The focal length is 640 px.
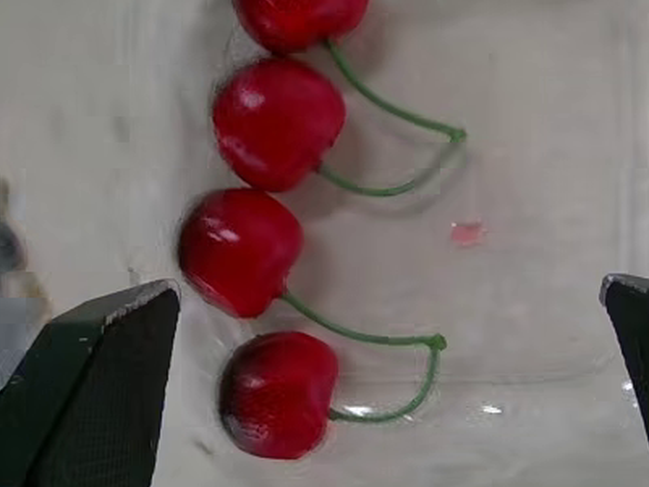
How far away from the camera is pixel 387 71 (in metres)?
0.166

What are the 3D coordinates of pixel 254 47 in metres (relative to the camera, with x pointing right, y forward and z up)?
(-0.018, 0.168, 0.052)

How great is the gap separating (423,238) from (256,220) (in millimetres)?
45

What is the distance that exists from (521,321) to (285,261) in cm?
6.6

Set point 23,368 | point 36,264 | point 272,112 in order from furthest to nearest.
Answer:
point 36,264
point 272,112
point 23,368

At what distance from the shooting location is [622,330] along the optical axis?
0.098 meters

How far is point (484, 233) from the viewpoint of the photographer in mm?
168

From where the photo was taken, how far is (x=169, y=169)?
17.8 cm

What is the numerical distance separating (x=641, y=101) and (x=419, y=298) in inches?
3.00

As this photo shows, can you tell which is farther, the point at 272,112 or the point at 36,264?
the point at 36,264

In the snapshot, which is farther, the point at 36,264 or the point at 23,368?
the point at 36,264

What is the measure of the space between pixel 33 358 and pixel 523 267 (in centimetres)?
13.0

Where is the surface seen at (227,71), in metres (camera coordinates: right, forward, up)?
(-0.026, 0.170, 0.046)

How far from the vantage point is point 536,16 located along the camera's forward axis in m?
0.159

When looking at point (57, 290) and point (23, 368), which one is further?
point (57, 290)

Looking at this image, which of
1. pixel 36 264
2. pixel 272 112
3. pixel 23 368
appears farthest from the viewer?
pixel 36 264

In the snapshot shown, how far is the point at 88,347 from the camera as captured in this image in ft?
0.232

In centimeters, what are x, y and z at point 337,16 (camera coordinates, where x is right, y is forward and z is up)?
(0.3, 15.1, 5.4)

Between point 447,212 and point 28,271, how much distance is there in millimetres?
124

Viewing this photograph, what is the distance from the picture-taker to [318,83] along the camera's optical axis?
6.11 inches

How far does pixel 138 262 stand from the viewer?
0.603 feet

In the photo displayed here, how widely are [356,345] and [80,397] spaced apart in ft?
0.387

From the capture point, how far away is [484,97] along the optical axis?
0.163 metres
